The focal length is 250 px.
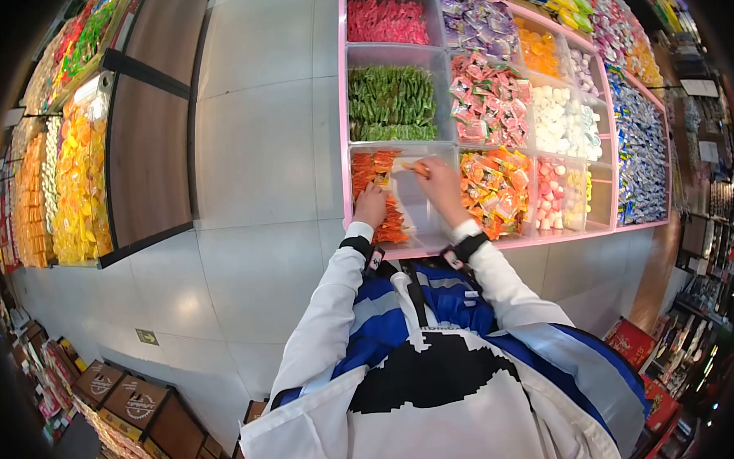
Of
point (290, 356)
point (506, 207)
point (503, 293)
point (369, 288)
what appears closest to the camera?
point (290, 356)

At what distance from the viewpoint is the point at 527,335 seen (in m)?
0.243

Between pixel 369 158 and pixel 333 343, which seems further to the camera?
pixel 369 158

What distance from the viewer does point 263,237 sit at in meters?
1.356

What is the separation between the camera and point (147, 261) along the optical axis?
1.266 m

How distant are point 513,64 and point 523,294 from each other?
60.6 cm

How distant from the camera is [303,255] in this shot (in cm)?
142.1

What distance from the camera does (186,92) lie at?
970mm

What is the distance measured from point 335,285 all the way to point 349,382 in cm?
22.2

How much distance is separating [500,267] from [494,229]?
0.244 meters

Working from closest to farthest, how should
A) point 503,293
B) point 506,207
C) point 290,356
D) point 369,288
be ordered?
point 290,356 < point 503,293 < point 369,288 < point 506,207

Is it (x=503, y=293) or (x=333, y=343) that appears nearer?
(x=333, y=343)

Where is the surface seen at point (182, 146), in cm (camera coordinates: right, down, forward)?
(-98.7, -44.5, 102.9)

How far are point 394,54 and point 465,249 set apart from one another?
549mm

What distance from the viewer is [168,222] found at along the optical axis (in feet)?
3.222

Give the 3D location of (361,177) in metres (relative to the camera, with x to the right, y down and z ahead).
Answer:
(-0.015, -0.129, 0.624)

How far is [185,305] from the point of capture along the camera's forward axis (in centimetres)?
135.7

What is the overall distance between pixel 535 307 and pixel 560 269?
159.2 centimetres

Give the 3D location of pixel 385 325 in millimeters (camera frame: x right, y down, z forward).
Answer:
(30, 157, 394)

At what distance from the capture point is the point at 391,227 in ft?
2.133

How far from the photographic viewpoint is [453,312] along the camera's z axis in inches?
15.93

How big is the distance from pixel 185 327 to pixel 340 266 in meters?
1.698
